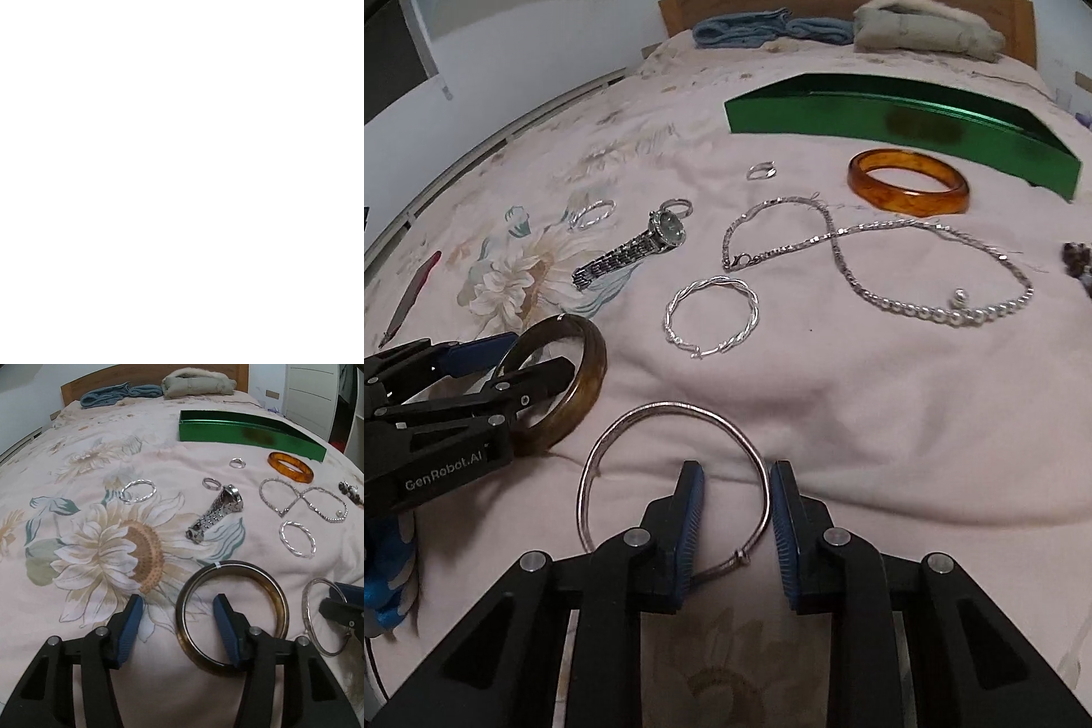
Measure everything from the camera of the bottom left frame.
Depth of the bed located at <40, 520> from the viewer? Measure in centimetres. Depth: 14.1cm.
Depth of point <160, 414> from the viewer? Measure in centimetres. Depth: 45.7cm.
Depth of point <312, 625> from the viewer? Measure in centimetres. Depth: 8.0cm.
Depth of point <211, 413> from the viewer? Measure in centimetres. Depth: 36.2cm.
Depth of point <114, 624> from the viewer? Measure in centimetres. Depth: 7.3cm.
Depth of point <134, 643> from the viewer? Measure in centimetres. Depth: 8.0cm.
